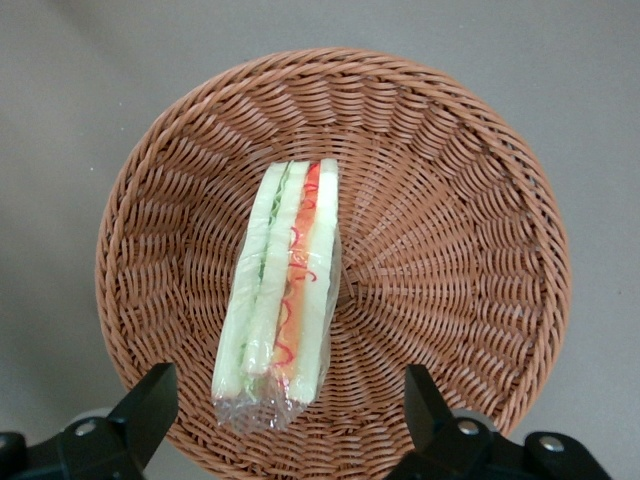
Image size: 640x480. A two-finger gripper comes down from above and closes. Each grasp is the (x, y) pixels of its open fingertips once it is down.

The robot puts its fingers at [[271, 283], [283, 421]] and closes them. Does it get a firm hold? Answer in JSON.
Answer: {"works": false, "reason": "slips"}

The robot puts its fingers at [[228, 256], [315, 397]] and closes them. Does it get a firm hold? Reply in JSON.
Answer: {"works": false, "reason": "slips"}

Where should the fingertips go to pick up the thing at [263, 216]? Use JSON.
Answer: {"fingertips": [[211, 314], [342, 332]]}

